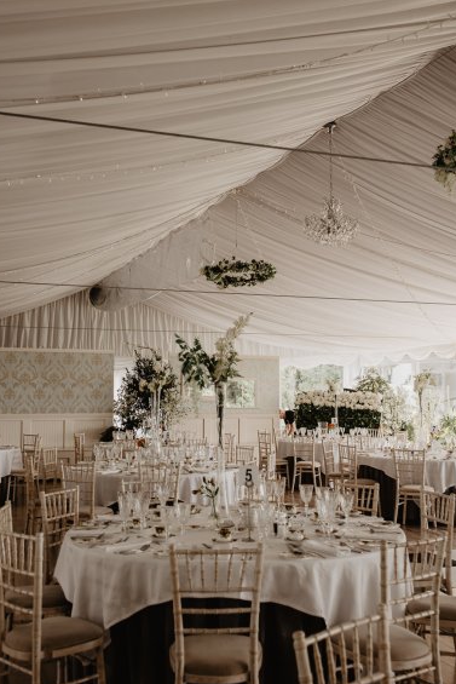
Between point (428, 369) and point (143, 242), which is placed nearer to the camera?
point (143, 242)

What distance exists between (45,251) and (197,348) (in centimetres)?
282

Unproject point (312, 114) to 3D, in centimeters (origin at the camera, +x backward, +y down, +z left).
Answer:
(-560, -185, -69)

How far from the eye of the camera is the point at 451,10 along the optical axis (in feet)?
12.3

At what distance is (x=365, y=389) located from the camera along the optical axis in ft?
51.6

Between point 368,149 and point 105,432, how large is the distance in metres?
9.78

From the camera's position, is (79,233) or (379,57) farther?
(79,233)

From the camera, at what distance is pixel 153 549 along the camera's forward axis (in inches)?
153

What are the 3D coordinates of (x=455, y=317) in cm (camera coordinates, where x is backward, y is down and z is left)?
(-1207, -42, -398)

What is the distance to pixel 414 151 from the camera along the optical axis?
6898 mm

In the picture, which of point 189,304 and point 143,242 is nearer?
point 143,242

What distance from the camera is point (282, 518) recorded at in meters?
4.60

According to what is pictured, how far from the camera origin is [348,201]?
8.52m

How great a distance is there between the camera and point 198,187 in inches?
272

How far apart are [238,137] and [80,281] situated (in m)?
7.69

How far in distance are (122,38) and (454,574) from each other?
5646mm

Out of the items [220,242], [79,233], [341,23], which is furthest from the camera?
[220,242]

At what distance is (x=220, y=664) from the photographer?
124 inches

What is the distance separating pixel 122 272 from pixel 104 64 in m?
10.5

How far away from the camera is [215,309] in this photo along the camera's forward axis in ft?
49.2

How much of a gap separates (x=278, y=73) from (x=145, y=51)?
1145 mm

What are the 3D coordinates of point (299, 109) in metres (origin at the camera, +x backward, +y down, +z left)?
(-5.15, -1.74, -0.53)

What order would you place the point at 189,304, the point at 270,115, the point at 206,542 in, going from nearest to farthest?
the point at 206,542 < the point at 270,115 < the point at 189,304
